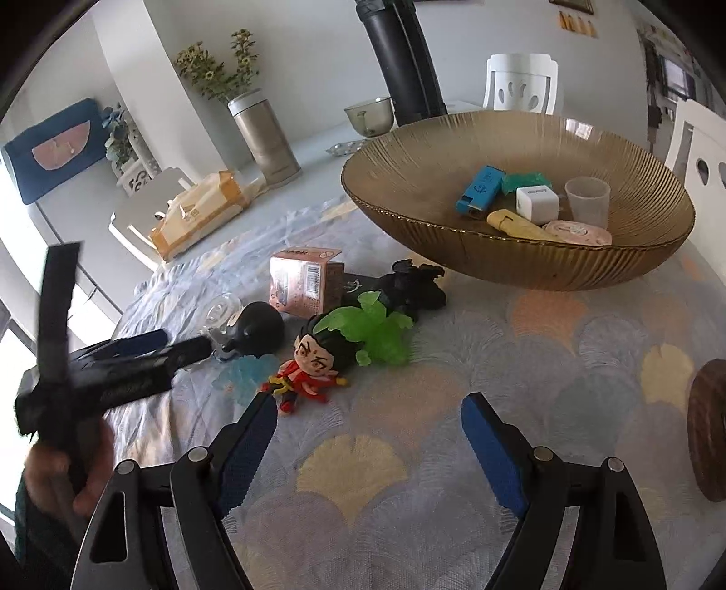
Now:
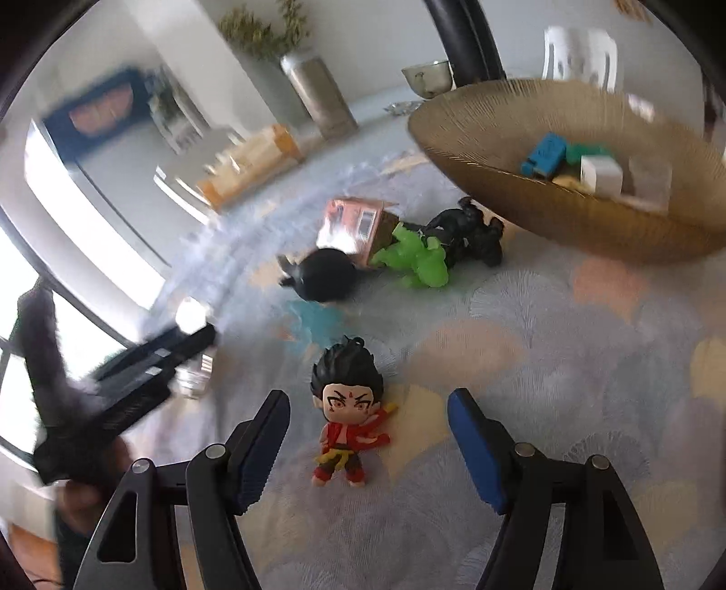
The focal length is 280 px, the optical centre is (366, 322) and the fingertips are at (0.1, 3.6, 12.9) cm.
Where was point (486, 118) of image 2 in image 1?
[421, 157]
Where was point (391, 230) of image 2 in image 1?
[340, 286]
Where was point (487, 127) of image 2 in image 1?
[423, 166]
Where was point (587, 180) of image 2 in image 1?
[523, 211]
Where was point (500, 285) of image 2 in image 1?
[438, 328]
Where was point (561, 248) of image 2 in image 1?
[497, 285]
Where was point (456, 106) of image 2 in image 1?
[392, 149]
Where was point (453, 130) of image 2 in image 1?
[388, 174]
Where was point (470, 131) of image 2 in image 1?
[405, 172]
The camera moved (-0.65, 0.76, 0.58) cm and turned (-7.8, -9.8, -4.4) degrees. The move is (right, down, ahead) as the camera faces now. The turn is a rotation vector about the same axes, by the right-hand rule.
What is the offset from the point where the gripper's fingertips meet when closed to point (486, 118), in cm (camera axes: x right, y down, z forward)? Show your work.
Match in image 1: (421, 157)
Lens distortion: too large to triangulate
Depth ≈ 19.4 cm
Right of the camera ≈ 11.3 cm
Down from the camera ≈ -19.3 cm
From the fingertips = (right, down, depth) - fingertips = (11.3, -19.3, 19.4) - (0.1, 3.6, 12.9) = (11.2, -22.9, 6.5) cm
Between the fingers? no
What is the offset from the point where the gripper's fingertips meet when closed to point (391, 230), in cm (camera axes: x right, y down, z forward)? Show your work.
Match in image 1: (340, 286)
Lens distortion: too large to triangulate
Depth ≈ 17.1 cm
Right of the camera ≈ 1.6 cm
Down from the camera ≈ -5.8 cm
From the fingertips = (right, down, depth) - fingertips = (1.6, -5.8, 17.1) - (0.1, 3.6, 12.9) = (1.5, -9.4, 4.2) cm
Between the fingers? no
